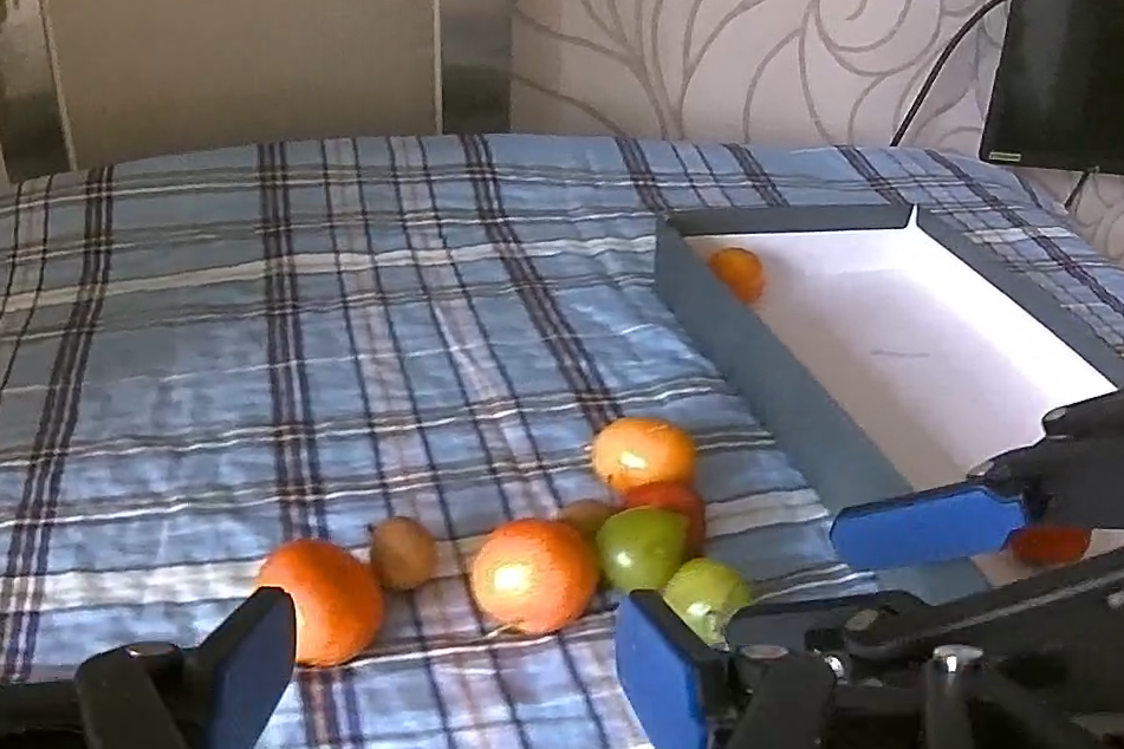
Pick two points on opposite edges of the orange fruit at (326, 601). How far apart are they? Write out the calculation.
Real size ≈ 3.9 cm
Edge pixels: (295, 541), (355, 655)
Size in pixels = sqrt((355 - 295)^2 + (655 - 541)^2) = 129 px
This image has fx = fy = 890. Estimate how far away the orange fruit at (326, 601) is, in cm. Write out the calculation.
Distance = focal length * real size / size in pixels = 890 * 3.9 / 129 = 26.9 cm
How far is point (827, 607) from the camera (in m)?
0.19
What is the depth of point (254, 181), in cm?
51.4
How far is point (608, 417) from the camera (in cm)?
36.9
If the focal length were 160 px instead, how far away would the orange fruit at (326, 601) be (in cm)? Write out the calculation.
Distance = focal length * real size / size in pixels = 160 * 3.9 / 129 = 4.8 cm
